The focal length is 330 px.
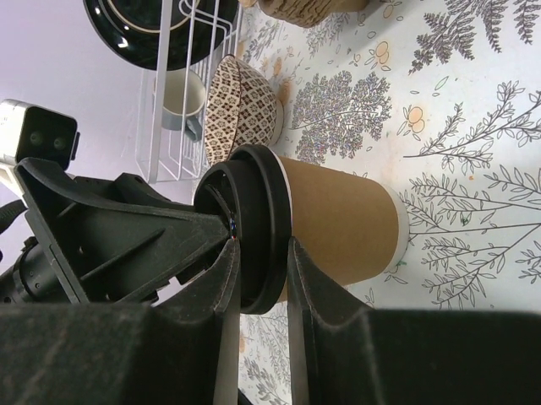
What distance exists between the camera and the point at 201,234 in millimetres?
173

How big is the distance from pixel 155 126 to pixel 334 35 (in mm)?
231

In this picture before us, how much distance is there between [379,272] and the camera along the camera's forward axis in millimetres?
201

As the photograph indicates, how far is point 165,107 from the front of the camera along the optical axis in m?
0.51

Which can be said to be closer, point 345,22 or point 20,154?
point 20,154

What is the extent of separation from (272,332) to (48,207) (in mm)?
250

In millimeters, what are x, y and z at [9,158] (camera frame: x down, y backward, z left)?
(-31, -215, 171)

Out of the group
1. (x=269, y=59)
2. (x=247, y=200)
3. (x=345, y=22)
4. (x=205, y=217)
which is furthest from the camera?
(x=269, y=59)

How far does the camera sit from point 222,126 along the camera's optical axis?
0.40m

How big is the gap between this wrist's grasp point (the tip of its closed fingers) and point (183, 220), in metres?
0.05

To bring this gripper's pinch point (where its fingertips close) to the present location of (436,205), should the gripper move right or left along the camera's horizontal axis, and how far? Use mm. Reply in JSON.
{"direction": "right", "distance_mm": 93}

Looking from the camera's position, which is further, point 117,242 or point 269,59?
point 269,59

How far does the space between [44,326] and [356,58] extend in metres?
0.26

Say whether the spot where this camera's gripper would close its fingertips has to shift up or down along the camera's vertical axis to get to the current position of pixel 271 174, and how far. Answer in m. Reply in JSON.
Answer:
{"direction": "up", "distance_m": 0.033}

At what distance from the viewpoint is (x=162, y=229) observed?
6.93 inches

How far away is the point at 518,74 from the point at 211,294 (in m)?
0.16

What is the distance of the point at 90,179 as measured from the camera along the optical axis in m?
0.24

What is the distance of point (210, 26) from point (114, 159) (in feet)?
1.23

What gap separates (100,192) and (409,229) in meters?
0.21

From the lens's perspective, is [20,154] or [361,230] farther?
[20,154]

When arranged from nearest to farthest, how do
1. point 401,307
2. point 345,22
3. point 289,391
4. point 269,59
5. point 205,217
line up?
point 205,217
point 401,307
point 345,22
point 289,391
point 269,59

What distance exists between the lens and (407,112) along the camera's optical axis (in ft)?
0.66

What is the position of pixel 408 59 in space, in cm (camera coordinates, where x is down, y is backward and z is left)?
(-9.0, -20.3, -8.5)

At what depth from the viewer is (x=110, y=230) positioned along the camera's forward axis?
18.2cm

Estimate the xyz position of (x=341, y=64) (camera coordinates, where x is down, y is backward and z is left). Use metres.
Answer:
(-0.113, -0.263, -0.056)

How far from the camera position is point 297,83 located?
0.33 meters

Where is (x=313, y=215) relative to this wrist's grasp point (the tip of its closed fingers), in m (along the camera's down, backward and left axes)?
(-0.015, -0.005, -0.021)
